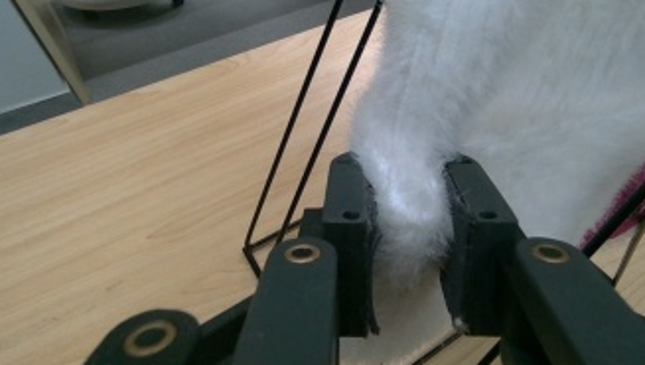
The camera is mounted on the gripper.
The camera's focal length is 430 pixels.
| point [482, 219] vs point [630, 72] nearer | point [482, 219] |
| point [42, 184] camera depth | 0.362 m |
| point [498, 160] observed depth | 0.102 m |
